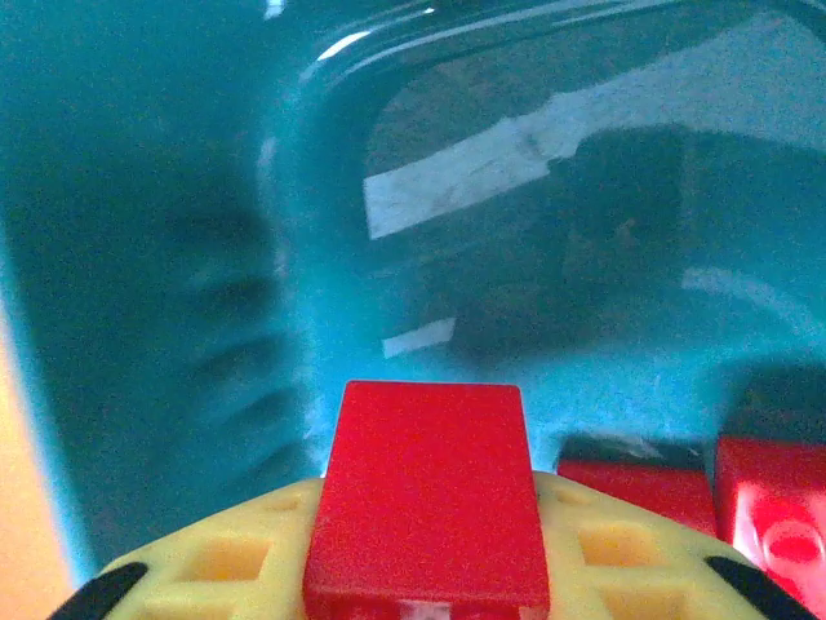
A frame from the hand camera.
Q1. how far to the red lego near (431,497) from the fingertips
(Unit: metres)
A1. 0.022 metres

